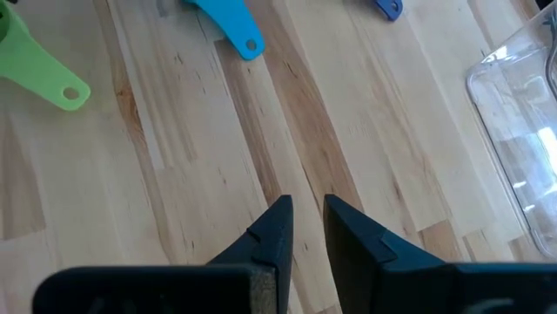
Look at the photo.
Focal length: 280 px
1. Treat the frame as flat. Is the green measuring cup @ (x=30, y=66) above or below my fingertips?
above
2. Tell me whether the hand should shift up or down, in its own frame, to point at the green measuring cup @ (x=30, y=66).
up
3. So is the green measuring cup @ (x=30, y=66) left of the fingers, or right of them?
left
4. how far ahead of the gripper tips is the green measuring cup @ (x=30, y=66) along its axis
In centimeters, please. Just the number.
14.8
